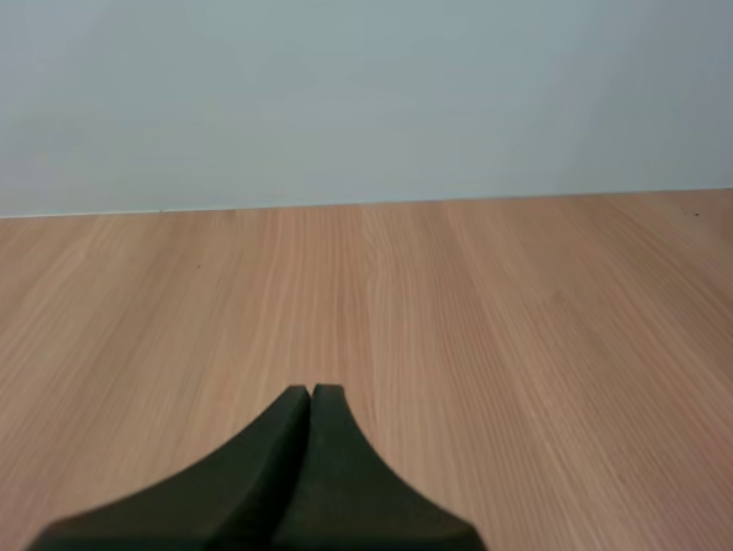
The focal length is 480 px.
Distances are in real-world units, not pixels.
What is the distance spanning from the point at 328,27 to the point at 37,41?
237 mm

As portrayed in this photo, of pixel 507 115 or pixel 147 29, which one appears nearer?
pixel 147 29

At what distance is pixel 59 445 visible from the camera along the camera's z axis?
25.8 cm

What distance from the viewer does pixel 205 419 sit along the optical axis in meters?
0.270

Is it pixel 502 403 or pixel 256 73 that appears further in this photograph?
pixel 256 73

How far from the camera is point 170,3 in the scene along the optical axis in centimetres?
37.5

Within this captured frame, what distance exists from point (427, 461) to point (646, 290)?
0.229 m

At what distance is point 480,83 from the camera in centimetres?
42.6

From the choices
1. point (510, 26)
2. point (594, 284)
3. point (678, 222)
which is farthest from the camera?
point (678, 222)

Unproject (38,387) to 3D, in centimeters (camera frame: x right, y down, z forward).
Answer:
(-20.2, 6.9, 29.2)

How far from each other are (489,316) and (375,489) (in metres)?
0.285

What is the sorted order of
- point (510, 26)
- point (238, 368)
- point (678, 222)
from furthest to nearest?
point (678, 222)
point (510, 26)
point (238, 368)

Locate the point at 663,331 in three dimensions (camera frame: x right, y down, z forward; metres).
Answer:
(0.202, 0.038, 0.323)

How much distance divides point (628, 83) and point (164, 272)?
1.453ft

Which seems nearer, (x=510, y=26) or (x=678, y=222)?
(x=510, y=26)

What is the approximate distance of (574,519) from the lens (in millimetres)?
221

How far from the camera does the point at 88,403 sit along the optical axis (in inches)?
11.07

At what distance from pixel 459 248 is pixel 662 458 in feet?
0.706

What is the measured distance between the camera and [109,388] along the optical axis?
0.290 m

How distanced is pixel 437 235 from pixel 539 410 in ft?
0.647

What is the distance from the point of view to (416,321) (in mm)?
334

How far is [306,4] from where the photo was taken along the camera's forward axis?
38.1 centimetres

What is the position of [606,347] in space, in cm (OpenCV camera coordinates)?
(15.7, 4.7, 31.2)
